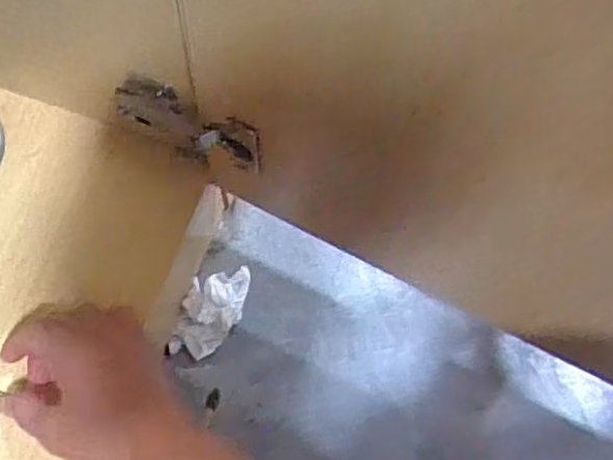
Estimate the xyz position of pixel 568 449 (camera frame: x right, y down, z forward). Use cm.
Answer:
(20.7, 17.3, 53.9)

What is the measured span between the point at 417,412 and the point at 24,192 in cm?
34.2

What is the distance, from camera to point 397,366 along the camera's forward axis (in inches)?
22.01

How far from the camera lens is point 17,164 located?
19.77 inches

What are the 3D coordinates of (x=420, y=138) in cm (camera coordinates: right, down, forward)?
(12.3, -9.9, 74.0)

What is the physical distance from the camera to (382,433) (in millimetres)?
542

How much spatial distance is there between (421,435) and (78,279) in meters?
0.287

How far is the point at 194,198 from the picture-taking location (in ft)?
1.620

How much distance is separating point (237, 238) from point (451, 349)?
20.1 cm

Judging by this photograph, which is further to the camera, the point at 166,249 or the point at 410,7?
the point at 410,7

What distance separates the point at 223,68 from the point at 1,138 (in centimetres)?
36.7

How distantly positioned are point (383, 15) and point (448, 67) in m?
0.106

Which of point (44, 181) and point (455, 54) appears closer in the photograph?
point (44, 181)

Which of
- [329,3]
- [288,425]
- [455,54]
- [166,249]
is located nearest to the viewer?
[166,249]

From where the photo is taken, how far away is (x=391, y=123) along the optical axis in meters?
0.761

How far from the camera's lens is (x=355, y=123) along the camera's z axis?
78.3 cm

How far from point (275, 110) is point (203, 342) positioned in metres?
0.354

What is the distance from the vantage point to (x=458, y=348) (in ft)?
1.853

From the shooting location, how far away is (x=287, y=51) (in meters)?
0.811

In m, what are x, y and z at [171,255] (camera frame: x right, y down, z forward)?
(-0.095, 0.018, 0.484)

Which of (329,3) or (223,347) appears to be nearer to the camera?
(223,347)

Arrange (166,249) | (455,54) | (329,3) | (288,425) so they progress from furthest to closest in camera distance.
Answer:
(329,3)
(455,54)
(288,425)
(166,249)

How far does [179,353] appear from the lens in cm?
55.4
